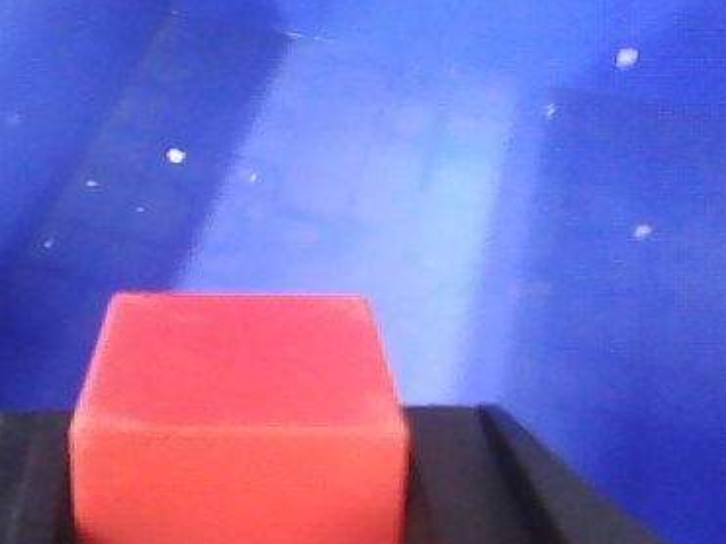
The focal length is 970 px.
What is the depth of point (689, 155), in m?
0.431
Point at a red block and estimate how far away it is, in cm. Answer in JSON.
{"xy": [241, 435], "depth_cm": 9.5}
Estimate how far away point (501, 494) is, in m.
0.093
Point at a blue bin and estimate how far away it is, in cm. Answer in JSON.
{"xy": [490, 53], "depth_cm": 45.9}
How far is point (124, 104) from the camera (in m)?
0.456
